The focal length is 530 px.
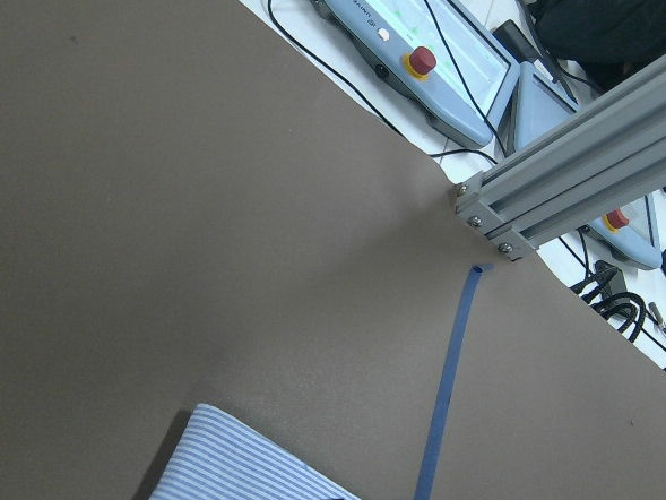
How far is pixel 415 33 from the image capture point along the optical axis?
0.616 meters

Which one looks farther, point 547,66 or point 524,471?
point 547,66

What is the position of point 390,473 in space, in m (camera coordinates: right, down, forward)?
(0.029, 0.113, 0.266)

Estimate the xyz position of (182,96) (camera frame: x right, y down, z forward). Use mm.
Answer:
(-83, -85, 291)

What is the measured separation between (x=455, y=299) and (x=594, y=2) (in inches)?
29.49

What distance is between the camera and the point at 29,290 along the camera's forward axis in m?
0.208

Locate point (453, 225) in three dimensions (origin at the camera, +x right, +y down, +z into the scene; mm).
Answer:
(87, -18, 378)

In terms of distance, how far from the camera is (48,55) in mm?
255

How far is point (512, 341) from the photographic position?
364mm

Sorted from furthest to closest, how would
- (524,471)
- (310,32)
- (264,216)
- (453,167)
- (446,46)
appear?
1. (446,46)
2. (453,167)
3. (310,32)
4. (524,471)
5. (264,216)

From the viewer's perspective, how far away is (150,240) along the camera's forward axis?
24.6cm

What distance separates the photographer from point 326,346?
27.6 centimetres

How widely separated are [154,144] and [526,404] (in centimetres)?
27.9

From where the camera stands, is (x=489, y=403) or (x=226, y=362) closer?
(x=226, y=362)

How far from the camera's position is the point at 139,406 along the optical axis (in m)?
0.214

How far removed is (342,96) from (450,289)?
0.153m

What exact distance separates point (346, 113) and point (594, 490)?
0.304 m

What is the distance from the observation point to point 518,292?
0.392 meters

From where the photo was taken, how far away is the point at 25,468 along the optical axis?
18.4 centimetres

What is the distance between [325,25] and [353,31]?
0.111ft

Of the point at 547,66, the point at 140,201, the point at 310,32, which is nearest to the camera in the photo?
the point at 140,201

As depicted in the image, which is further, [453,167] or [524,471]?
[453,167]

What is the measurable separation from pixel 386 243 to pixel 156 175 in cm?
14.5
